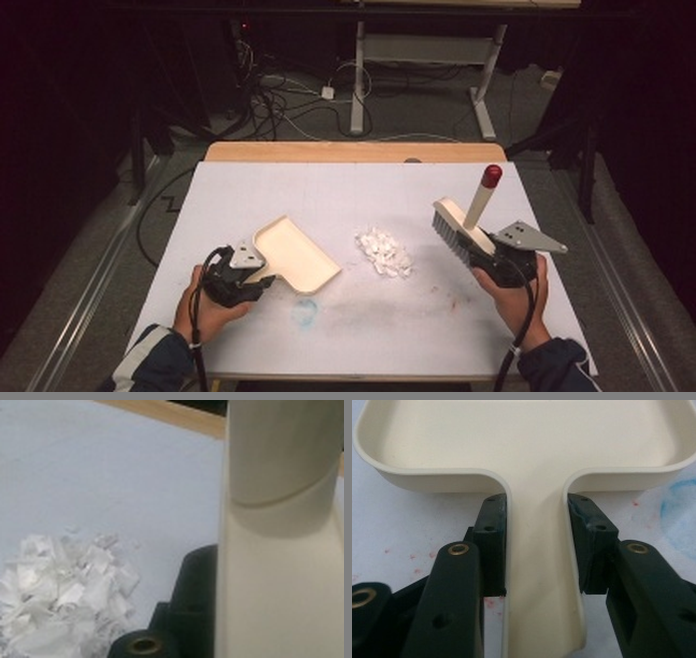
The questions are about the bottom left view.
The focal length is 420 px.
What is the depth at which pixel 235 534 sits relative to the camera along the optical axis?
96mm

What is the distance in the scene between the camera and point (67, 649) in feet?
0.74

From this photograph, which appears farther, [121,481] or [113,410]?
[113,410]

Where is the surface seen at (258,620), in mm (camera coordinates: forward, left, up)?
(76, -17, -17)

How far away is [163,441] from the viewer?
439 millimetres

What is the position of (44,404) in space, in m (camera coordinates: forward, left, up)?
(0.516, 0.141, 0.140)

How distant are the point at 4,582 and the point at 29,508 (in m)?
0.10

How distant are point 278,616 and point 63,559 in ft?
0.67

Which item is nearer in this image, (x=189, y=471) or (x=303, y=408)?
(x=303, y=408)

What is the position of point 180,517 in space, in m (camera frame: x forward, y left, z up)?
(0.327, -0.008, 0.008)

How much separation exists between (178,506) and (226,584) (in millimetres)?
258

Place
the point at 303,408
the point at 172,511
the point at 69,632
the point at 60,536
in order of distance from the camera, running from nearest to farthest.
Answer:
the point at 303,408 < the point at 69,632 < the point at 60,536 < the point at 172,511

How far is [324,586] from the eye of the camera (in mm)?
81

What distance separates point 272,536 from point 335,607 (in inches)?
0.94

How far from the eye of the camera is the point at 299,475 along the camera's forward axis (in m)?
0.09

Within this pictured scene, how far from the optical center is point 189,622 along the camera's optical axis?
80 millimetres

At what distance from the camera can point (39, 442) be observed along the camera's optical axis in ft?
1.43

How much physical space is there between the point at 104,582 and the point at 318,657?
21.0 cm

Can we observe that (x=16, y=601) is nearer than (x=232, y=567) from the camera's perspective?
No

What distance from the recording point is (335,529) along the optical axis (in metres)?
0.09

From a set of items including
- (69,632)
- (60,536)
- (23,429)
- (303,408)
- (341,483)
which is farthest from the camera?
(23,429)

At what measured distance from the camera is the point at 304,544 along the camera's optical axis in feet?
0.30

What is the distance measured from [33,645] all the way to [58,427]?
0.951 ft
